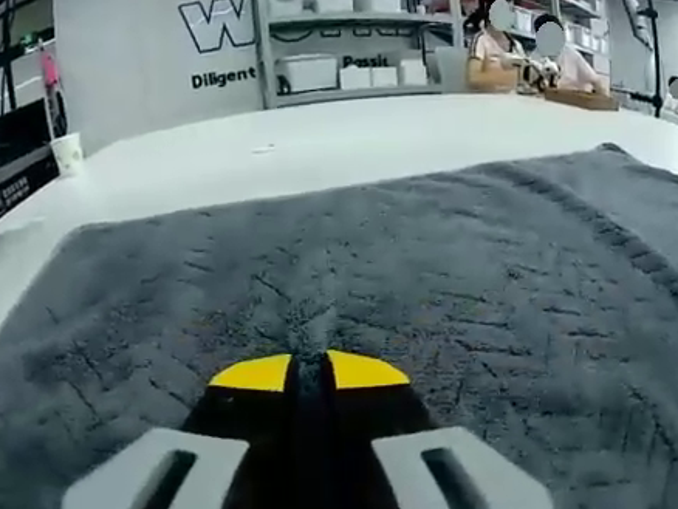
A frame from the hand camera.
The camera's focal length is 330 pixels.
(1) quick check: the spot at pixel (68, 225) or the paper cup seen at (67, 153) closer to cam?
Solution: the spot at pixel (68, 225)
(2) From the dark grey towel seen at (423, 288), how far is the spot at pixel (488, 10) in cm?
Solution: 178.2 centimeters
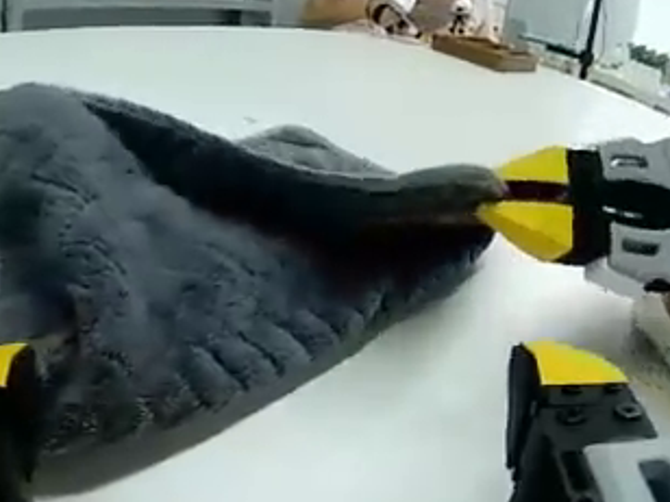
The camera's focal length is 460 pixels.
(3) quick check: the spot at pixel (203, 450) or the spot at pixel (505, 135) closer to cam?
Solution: the spot at pixel (203, 450)
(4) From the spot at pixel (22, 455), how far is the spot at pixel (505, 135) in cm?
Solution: 64.4 centimeters
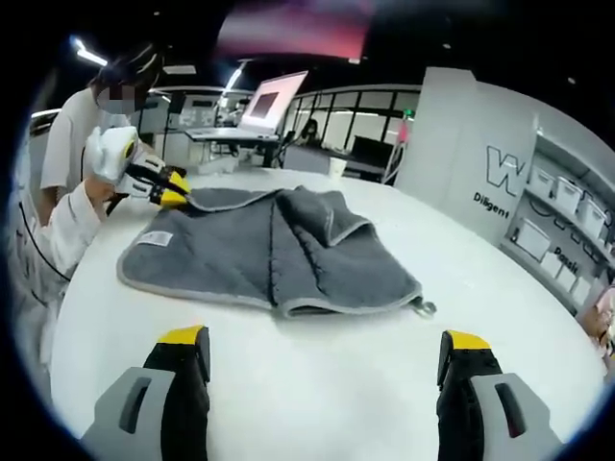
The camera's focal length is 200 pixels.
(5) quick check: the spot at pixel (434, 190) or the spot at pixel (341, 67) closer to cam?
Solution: the spot at pixel (434, 190)
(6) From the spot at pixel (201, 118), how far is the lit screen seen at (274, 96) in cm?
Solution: 585.0 centimeters
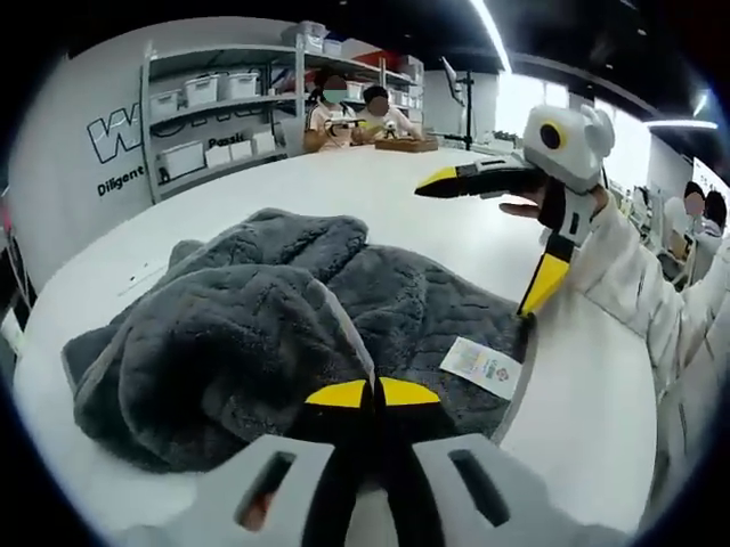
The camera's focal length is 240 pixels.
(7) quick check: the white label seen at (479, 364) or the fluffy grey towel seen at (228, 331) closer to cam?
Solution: the fluffy grey towel
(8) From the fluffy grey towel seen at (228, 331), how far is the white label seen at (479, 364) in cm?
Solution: 14.6 centimeters
